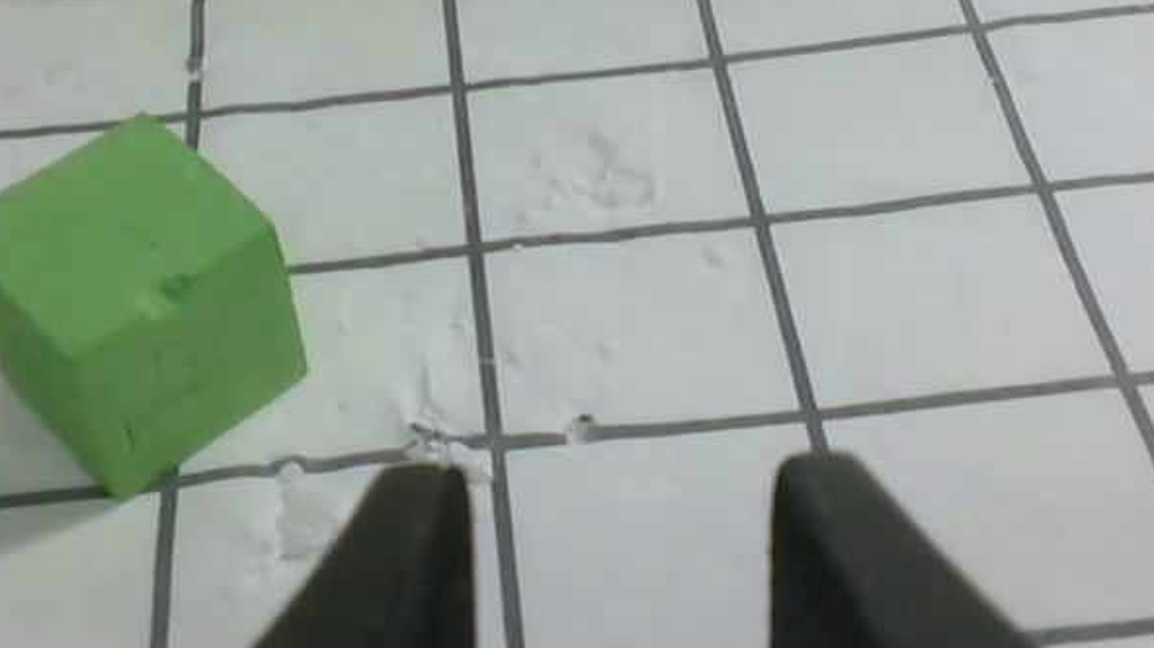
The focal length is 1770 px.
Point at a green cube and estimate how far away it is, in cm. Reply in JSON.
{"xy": [123, 297], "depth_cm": 23.9}
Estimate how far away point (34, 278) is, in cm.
24.1
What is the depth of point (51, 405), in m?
0.252
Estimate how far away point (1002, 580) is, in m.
0.240
